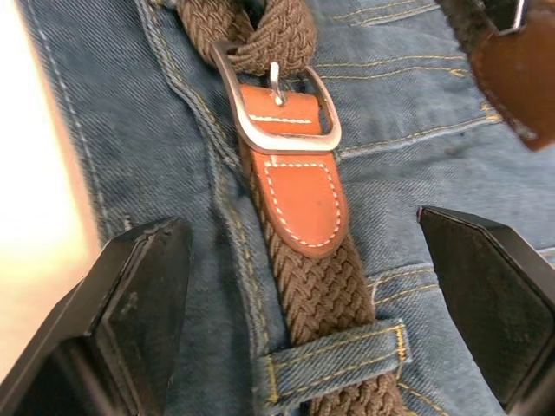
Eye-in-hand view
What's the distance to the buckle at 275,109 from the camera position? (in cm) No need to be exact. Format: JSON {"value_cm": 11}
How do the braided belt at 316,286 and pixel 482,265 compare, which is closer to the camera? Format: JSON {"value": "pixel 482,265"}
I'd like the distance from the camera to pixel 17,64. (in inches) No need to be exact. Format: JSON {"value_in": 4}
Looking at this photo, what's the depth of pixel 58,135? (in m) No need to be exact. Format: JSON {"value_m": 0.11}
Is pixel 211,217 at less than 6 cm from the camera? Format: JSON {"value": false}
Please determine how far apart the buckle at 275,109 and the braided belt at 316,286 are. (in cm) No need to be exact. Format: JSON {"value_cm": 6}
